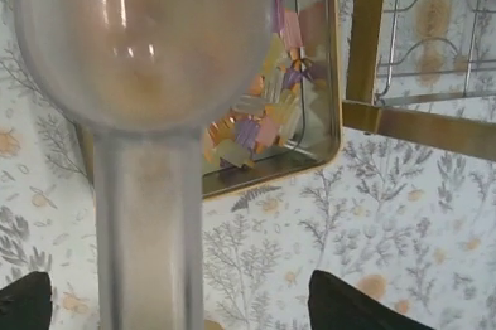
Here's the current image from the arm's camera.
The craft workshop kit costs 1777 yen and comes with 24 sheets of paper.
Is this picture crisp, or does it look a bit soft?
It looks rather soft and slightly blurry, especially on the nearest object.
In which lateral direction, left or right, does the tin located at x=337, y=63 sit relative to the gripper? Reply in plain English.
Looks like right.
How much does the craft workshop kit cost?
1777 yen
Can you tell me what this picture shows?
A translucent object with a rounded end and a straight handle-like part is close to the camera, above a cloth with a botanical print and a metal-edged container of colourful pieces, with a wire rack at the upper right and dark gripper tips at the bottom.
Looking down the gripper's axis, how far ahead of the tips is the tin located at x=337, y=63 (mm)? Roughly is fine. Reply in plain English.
234 millimeters from the fingertips.
